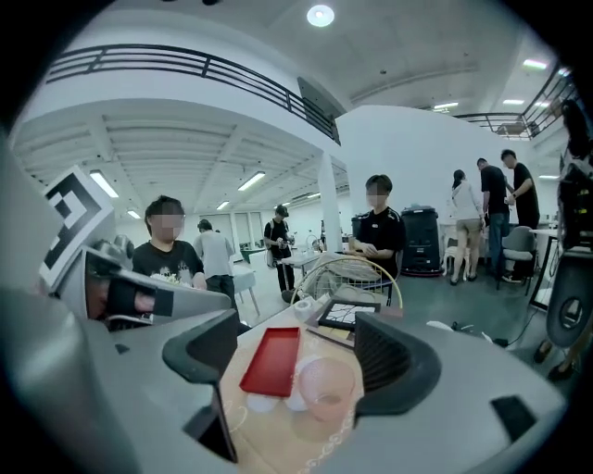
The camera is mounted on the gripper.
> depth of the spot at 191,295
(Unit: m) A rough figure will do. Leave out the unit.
0.1
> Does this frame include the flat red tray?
yes
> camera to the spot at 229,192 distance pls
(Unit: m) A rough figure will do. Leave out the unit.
3.7
